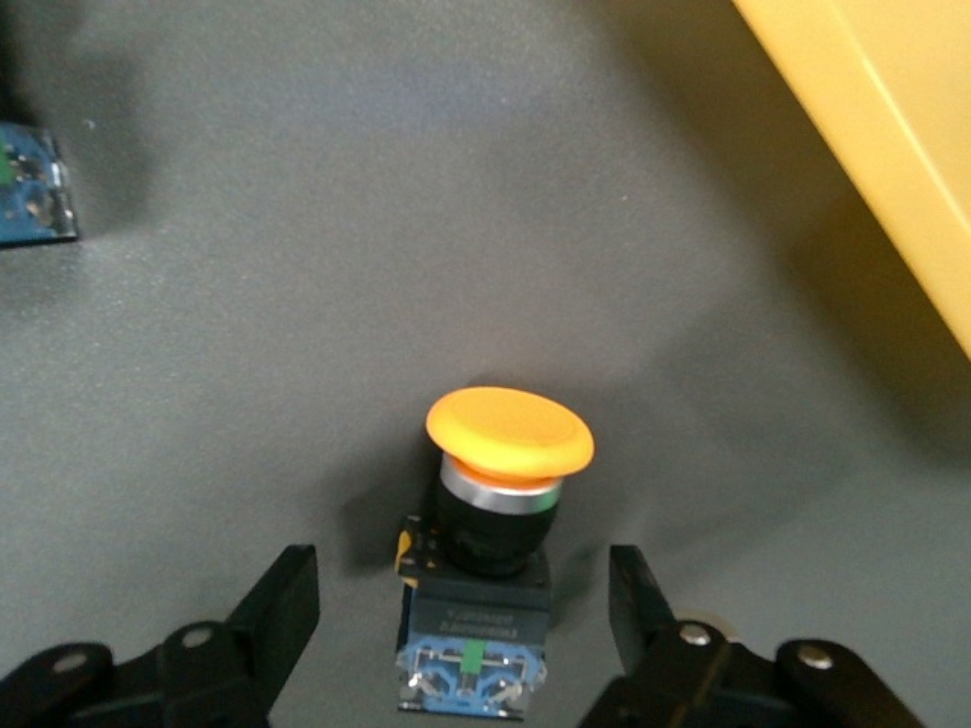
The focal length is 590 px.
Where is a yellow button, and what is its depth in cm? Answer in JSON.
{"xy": [513, 436], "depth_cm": 13.5}
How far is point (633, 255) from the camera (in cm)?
14.9
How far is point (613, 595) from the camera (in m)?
0.147
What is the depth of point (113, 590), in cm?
16.1
